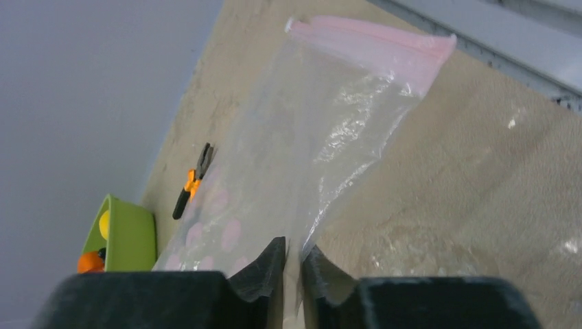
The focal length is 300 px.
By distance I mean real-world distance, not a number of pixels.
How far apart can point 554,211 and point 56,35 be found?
607 millimetres

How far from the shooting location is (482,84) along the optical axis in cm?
15.4

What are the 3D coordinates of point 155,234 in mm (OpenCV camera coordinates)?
(-256, 121, 539)

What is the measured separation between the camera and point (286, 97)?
291 millimetres

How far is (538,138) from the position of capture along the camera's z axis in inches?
5.17

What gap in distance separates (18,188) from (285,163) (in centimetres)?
61.7

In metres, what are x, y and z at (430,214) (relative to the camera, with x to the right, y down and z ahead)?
(0.074, 0.025, 0.163)

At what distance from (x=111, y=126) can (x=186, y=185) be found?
26.5cm

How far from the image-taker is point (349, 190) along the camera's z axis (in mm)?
209

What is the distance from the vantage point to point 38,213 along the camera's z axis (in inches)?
24.87

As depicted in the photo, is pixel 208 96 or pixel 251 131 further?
pixel 208 96

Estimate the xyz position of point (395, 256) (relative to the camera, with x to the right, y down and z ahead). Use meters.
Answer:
(0.058, 0.052, 0.175)

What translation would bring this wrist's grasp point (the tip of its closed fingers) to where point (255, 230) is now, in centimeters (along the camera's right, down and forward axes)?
(-3.7, 2.5, 14.5)

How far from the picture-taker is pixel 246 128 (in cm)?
34.1

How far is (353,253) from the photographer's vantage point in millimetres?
198

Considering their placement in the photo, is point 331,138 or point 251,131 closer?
point 331,138

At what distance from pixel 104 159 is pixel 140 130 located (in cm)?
10.0

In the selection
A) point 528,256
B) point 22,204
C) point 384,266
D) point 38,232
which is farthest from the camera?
point 38,232

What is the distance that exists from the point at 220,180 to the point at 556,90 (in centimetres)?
31.6

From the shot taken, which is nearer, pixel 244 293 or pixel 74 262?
pixel 244 293

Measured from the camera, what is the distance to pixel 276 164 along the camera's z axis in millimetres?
284

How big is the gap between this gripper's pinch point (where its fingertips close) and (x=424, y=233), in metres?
0.075

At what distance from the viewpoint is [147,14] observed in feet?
1.537

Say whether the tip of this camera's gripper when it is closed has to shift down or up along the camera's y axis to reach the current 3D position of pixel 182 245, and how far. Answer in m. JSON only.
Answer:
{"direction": "down", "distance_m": 0.073}

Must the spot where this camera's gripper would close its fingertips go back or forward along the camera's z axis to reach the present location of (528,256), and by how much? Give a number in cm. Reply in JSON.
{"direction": "back", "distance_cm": 1.9}

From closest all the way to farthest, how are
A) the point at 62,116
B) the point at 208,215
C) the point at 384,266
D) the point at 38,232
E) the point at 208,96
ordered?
the point at 384,266 < the point at 208,215 < the point at 208,96 < the point at 62,116 < the point at 38,232

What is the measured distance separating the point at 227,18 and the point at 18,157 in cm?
46.2
